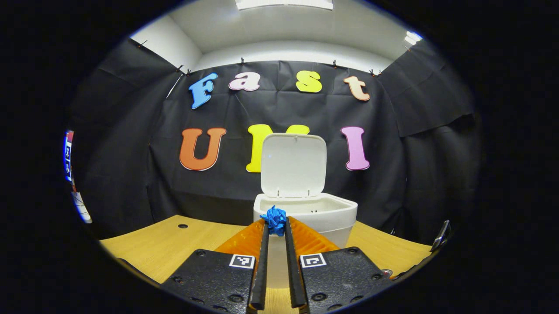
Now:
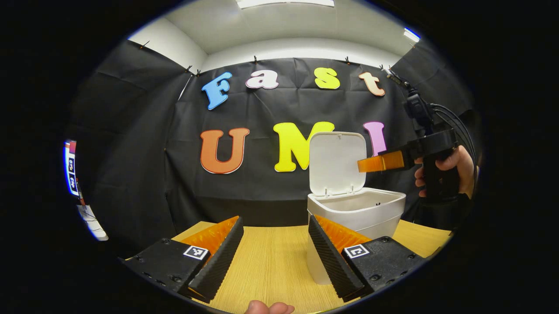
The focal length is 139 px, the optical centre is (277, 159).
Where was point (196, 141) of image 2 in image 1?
[177, 139]
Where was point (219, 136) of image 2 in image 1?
[198, 135]
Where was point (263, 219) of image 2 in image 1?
[232, 217]
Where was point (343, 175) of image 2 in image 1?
[299, 179]
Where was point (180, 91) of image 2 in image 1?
[169, 90]
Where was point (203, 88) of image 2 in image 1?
[190, 87]
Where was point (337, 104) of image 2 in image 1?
[316, 108]
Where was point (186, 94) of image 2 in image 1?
[174, 93]
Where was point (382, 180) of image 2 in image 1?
[358, 187]
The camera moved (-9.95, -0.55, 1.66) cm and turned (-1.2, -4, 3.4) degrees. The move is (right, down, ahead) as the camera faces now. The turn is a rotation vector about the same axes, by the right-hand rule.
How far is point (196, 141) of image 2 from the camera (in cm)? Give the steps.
Same point in image 1: (177, 139)
Lens distortion: too large to triangulate
Estimated depth ≈ 72.3 cm
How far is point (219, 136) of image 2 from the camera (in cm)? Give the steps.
Same point in image 1: (198, 135)
Lens distortion: too large to triangulate
Estimated depth ≈ 73.5 cm
